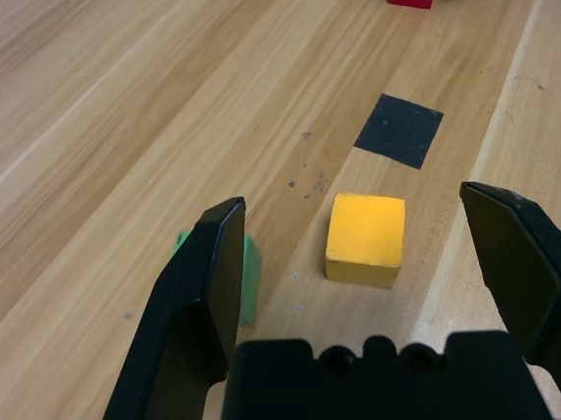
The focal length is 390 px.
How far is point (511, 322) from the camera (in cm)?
9.4
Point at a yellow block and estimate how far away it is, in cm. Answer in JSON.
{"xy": [366, 229], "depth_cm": 20.0}
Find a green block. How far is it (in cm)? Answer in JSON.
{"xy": [251, 271], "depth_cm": 22.2}
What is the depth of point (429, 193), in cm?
25.1
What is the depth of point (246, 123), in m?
0.292
